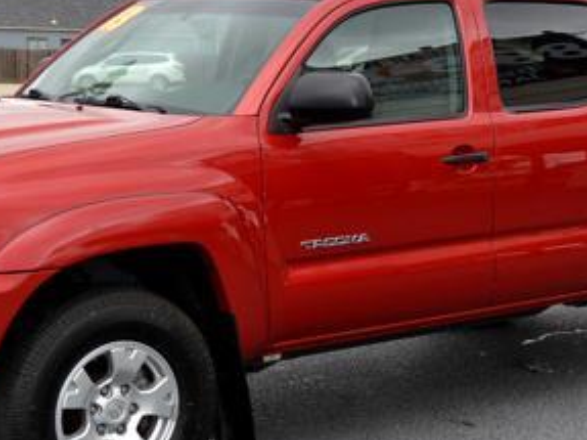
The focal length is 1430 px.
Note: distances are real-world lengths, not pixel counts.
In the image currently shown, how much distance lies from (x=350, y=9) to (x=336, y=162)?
2.14 feet

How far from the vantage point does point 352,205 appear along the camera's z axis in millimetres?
5400

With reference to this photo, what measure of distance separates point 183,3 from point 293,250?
1414 mm

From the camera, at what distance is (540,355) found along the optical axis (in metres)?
7.64

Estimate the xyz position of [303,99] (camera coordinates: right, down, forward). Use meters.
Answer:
(0.04, -0.43, 5.13)

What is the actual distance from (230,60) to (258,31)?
0.17 meters

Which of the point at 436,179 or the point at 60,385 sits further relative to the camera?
the point at 436,179

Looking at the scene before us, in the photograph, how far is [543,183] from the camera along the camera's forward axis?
601 cm

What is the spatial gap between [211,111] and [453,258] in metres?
1.19

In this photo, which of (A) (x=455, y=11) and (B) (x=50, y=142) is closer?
(B) (x=50, y=142)

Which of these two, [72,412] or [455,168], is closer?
[72,412]

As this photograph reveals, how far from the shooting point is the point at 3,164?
468 centimetres

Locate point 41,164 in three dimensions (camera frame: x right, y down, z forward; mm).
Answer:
(-833, -183, 4736)

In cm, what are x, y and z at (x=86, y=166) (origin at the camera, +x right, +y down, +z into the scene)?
(-69, -18, 481)

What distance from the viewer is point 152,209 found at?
4.84m

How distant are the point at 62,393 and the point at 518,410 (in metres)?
2.58

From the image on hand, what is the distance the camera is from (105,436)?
191 inches

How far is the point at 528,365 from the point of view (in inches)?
292

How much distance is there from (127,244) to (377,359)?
2913 millimetres

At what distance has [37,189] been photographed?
4676 mm

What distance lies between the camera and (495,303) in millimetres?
6025
